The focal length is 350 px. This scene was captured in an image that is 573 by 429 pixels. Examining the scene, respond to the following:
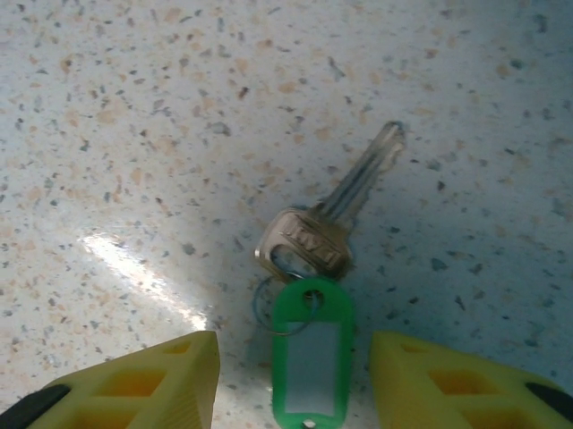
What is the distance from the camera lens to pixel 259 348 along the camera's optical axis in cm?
10.4

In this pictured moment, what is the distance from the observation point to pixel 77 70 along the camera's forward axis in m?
0.106

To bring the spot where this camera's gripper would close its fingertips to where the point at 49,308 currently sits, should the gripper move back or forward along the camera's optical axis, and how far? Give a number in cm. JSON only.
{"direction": "forward", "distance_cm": 2.1}

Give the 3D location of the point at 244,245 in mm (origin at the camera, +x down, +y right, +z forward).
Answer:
(8, -12, 102)

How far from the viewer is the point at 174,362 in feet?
0.236

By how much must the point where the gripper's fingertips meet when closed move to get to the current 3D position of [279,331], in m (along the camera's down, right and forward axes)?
(-0.003, -0.004, 0.005)

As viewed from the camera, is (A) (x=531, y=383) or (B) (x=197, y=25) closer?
(A) (x=531, y=383)

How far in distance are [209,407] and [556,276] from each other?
0.094 meters

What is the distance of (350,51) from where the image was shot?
9.4 cm

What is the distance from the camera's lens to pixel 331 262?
0.098 metres

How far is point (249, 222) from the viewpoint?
101 mm

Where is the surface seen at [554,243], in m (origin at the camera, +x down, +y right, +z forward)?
(0.007, 0.069, 0.089)

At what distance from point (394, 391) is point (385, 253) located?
0.036 m

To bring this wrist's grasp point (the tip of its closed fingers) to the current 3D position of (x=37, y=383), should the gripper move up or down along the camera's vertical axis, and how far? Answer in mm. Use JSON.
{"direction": "down", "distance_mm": 21}

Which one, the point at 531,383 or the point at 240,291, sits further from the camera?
the point at 240,291

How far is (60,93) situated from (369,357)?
121mm

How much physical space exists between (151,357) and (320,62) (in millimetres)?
84

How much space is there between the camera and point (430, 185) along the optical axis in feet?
0.305

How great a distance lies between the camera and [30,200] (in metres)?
0.112

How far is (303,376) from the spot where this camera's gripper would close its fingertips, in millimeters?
12

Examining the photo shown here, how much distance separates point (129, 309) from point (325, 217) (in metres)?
0.068

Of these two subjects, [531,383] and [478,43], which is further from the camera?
[478,43]

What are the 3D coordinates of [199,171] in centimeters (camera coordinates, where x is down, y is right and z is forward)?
(-1.4, -2.6, 10.3)

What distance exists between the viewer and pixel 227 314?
104mm

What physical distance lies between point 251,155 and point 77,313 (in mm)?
77
